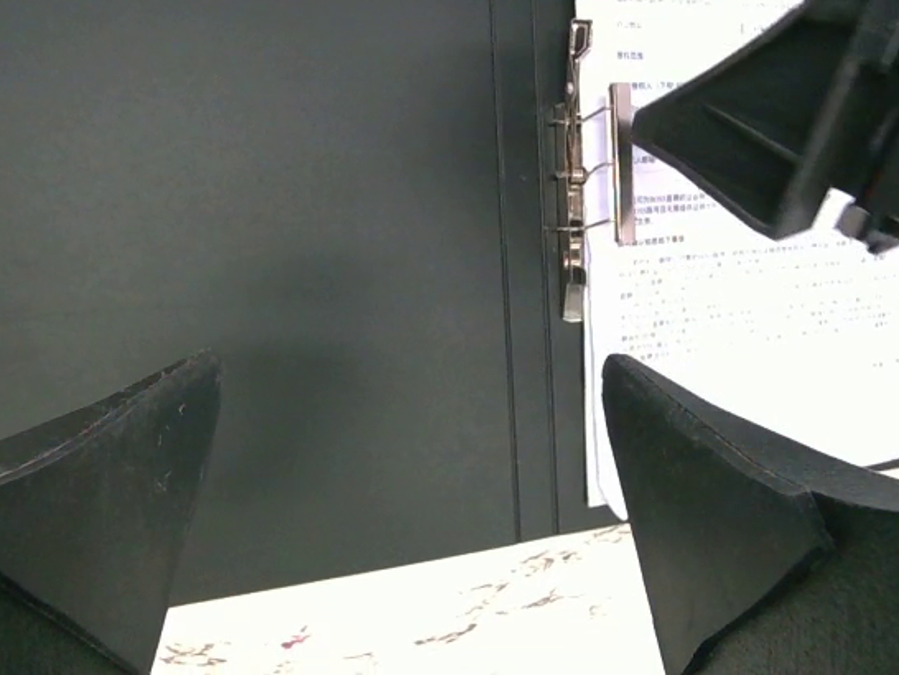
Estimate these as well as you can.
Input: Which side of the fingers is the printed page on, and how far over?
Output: right 19.5 cm
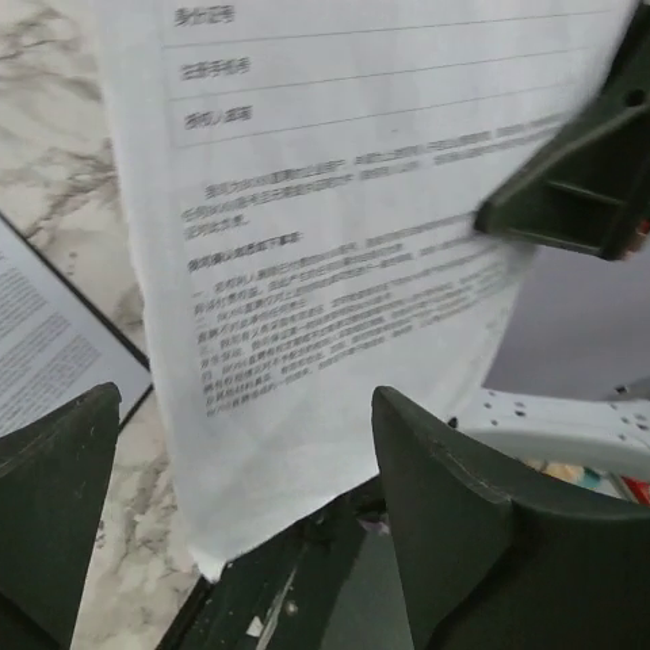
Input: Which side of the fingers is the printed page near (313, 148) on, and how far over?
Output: right 2.0 cm
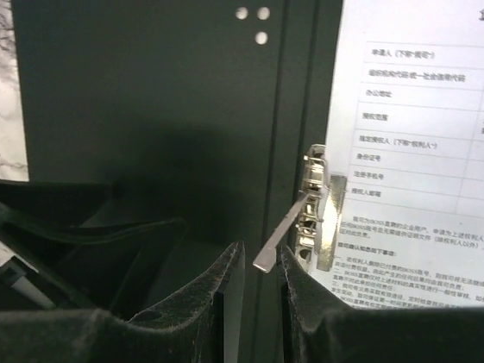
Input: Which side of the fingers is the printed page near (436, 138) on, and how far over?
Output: right 10.5 cm
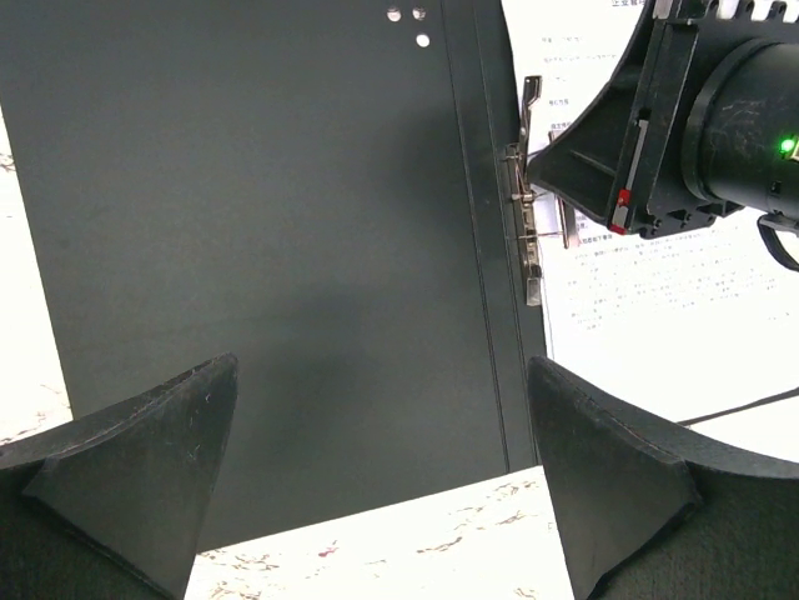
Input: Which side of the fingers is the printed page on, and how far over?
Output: right 19.4 cm
